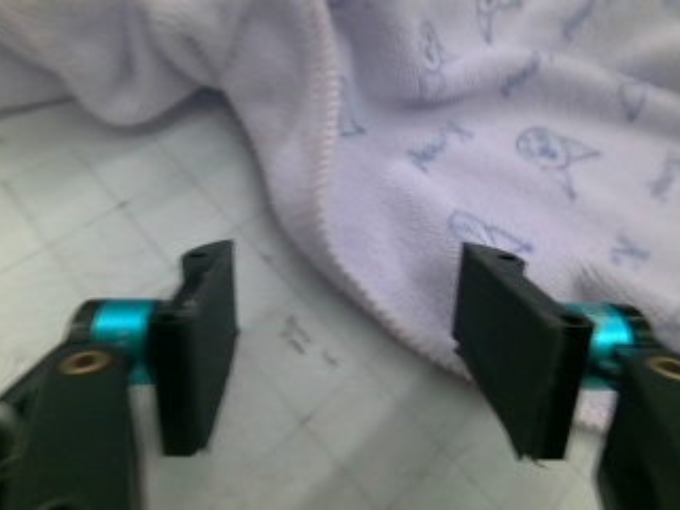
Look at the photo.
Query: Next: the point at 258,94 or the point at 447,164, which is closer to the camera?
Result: That would be the point at 258,94.
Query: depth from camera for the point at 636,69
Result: Depth: 7 in.
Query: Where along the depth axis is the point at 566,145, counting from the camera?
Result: Roughly 6 in from the viewpoint.
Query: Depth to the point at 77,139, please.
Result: Somewhere near 5 in.
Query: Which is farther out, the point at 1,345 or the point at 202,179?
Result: The point at 202,179.
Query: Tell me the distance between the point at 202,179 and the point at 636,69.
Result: I get 6 in.
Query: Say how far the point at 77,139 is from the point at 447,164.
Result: It comes to 4 in.
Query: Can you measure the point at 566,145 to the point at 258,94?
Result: The distance is about 4 in.
